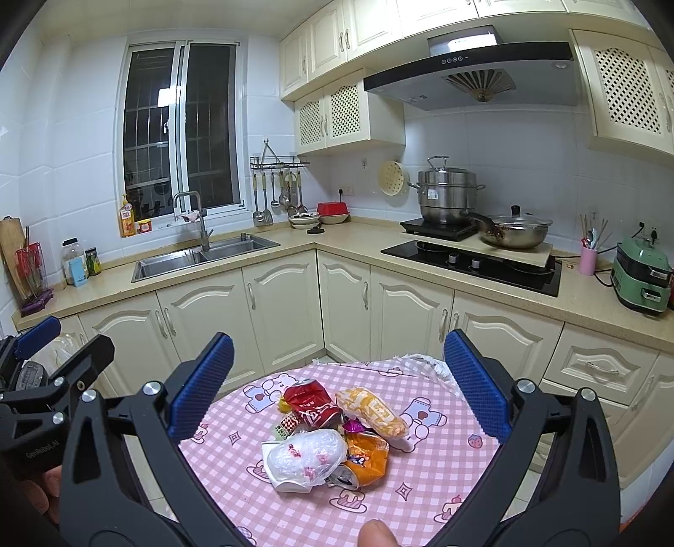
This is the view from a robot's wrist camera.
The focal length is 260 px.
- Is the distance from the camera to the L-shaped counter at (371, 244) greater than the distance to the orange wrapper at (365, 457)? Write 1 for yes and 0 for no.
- 1
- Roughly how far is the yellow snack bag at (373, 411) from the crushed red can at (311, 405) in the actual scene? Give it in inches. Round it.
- 5 in
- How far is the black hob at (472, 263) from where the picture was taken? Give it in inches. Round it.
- 34 in
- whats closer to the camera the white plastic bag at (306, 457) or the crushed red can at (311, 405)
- the white plastic bag
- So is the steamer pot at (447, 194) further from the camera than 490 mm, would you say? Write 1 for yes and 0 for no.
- 1
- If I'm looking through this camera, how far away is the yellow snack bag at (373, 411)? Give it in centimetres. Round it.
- 35 cm
